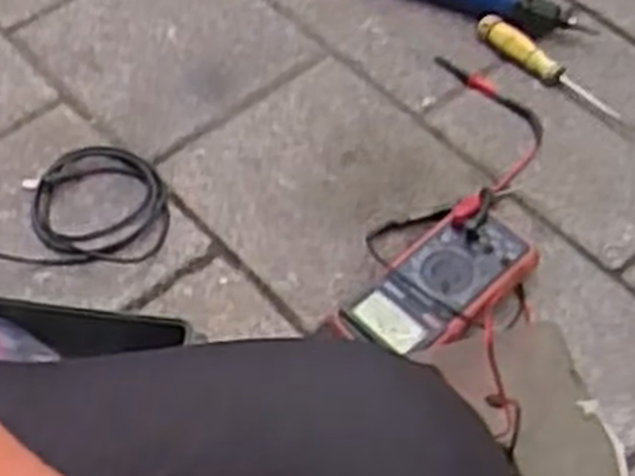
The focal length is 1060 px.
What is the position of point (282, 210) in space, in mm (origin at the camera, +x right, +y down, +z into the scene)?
(-33, -26, 992)

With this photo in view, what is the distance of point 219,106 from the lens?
106.7cm

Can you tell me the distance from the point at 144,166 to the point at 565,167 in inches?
15.90

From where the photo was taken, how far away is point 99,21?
1.13m

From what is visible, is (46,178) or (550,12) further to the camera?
(550,12)

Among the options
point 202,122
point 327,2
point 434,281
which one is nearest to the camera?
point 434,281

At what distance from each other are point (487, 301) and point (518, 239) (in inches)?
2.50

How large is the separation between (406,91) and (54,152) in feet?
1.18

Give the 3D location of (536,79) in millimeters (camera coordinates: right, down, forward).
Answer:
(221, -160, 1077)

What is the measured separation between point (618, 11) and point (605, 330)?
0.39m

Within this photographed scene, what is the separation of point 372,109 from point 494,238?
0.21 metres

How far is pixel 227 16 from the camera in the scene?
44.48 inches

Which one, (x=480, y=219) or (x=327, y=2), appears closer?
(x=480, y=219)

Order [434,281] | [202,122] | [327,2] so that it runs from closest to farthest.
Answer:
1. [434,281]
2. [202,122]
3. [327,2]

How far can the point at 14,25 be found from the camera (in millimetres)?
1114

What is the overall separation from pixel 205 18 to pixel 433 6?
0.807ft

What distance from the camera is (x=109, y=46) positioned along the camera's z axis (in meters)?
1.10

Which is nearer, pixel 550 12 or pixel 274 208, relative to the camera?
pixel 274 208

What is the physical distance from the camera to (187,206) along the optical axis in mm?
992

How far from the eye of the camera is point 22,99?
106.3 cm

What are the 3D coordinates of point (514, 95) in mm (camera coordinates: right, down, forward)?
(198, -143, 1072)

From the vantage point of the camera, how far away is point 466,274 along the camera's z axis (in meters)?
0.92

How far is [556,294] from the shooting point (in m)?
0.94
